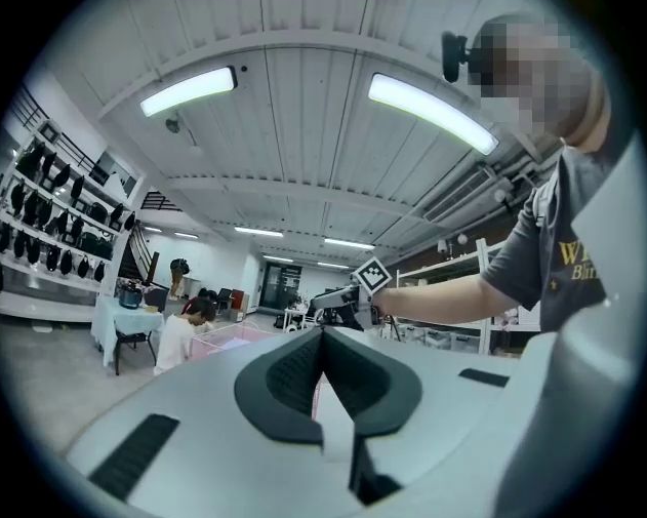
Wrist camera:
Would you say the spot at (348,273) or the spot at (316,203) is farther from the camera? spot at (348,273)
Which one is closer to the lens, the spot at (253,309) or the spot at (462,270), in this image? spot at (462,270)
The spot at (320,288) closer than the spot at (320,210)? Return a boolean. false
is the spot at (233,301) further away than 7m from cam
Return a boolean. false
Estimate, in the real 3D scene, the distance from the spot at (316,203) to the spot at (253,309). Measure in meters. 4.12
